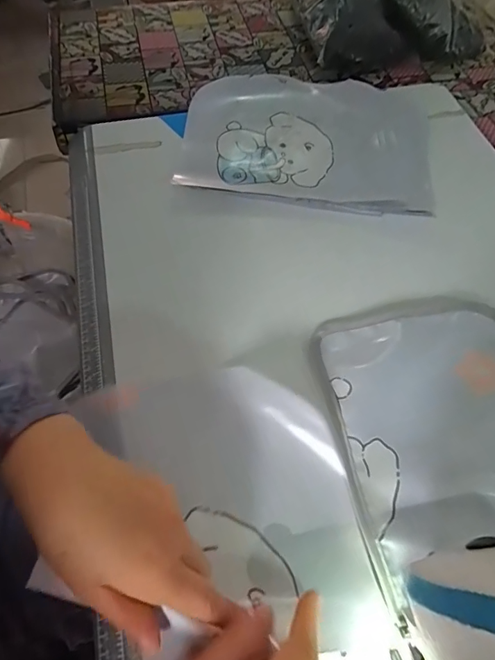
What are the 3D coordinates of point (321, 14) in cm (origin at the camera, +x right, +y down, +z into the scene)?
(10.9, -46.7, 59.5)

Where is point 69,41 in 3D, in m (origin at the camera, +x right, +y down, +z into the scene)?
(-0.268, -0.434, 0.578)

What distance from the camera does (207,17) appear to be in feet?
2.10

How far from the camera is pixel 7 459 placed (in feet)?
0.81

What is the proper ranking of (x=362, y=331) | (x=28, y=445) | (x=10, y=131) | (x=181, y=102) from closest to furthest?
(x=28, y=445), (x=362, y=331), (x=181, y=102), (x=10, y=131)

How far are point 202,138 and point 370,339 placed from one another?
315mm

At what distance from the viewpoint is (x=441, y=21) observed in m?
0.58

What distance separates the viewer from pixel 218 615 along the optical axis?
284mm

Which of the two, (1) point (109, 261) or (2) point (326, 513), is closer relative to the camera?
(2) point (326, 513)

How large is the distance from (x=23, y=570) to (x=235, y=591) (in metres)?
0.23

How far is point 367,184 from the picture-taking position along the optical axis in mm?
488

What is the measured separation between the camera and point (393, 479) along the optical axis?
0.37 meters

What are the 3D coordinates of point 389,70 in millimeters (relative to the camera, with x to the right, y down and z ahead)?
(209, -386, 615)

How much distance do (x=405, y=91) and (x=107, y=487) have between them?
2.028 feet

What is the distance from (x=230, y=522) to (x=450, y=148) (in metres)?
0.50

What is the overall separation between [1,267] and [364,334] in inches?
30.31

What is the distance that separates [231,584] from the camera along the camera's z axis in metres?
0.33

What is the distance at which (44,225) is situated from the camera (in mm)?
814

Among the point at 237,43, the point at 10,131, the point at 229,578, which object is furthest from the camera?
the point at 10,131

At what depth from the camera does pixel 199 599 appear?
27.6 cm

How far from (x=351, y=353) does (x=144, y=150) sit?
0.34m

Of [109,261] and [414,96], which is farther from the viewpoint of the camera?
[414,96]

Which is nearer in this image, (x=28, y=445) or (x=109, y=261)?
(x=28, y=445)
